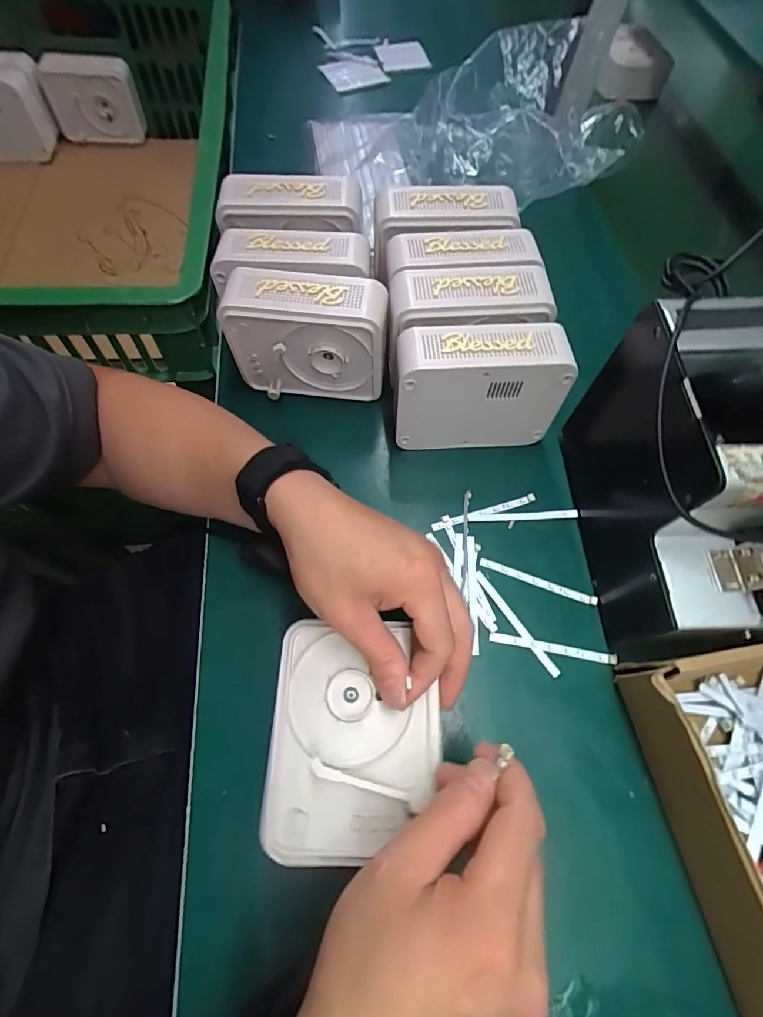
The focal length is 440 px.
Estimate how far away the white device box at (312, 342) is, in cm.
36.8
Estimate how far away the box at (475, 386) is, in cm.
35.0
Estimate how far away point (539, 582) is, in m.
0.336
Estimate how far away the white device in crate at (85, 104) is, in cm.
71.1
